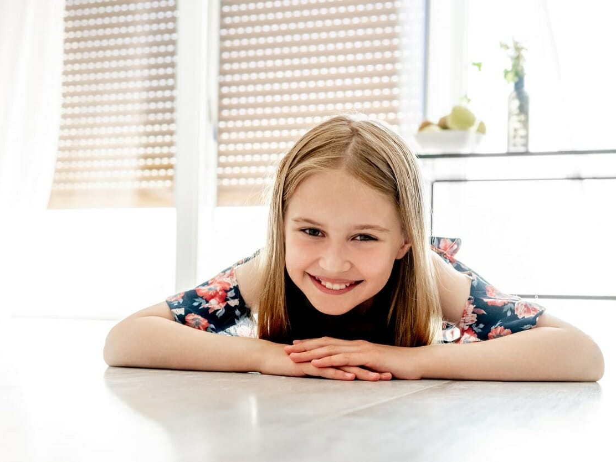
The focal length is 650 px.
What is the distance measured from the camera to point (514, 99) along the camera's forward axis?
2358 millimetres

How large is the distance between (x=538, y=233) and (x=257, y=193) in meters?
1.24

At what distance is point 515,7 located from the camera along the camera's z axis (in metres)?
2.67

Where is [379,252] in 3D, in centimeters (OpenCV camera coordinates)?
(11, 3, 98)

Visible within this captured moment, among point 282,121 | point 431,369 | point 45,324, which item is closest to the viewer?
point 431,369

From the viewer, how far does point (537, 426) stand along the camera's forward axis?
696mm

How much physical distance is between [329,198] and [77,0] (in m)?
2.74

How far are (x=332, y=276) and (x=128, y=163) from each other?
2.34 metres

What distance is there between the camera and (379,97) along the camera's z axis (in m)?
2.84

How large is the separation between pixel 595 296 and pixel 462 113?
79 centimetres

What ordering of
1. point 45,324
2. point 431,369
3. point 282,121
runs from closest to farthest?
1. point 431,369
2. point 45,324
3. point 282,121

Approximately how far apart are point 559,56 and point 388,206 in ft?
5.90

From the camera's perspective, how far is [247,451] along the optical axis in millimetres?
559

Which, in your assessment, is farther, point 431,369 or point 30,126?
point 30,126

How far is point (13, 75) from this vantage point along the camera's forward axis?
2.69m

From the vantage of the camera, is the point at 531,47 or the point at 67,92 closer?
the point at 531,47

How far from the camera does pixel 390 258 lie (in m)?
1.01

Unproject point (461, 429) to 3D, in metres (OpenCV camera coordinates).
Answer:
(0.16, 0.20, 0.66)

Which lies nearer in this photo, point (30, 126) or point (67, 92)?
point (30, 126)

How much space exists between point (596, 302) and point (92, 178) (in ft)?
7.57

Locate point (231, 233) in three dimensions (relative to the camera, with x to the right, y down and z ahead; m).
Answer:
(-0.35, 0.01, 3.00)

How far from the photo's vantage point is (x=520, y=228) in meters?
2.50

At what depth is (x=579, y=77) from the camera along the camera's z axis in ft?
8.08
